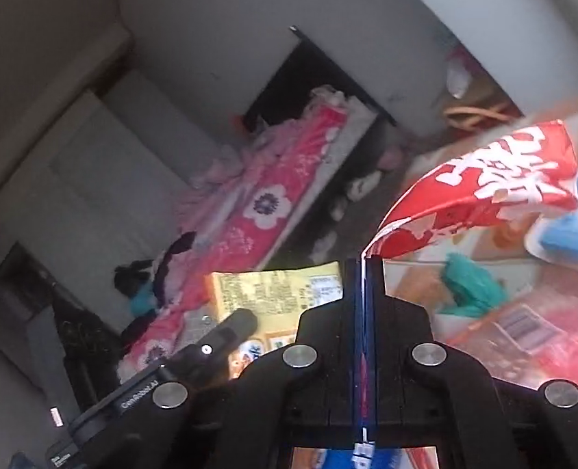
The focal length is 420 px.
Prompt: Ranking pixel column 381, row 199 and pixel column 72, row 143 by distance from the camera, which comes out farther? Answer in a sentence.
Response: Between pixel column 381, row 199 and pixel column 72, row 143, the one lying at greater depth is pixel column 72, row 143.

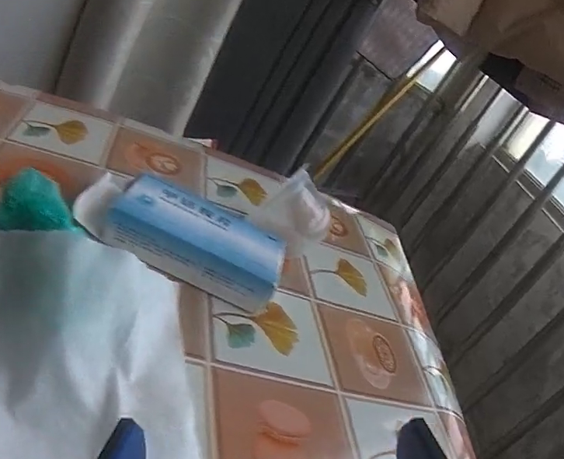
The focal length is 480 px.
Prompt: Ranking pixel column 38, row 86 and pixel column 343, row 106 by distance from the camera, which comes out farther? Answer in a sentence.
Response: Between pixel column 38, row 86 and pixel column 343, row 106, the one lying at greater depth is pixel column 343, row 106.

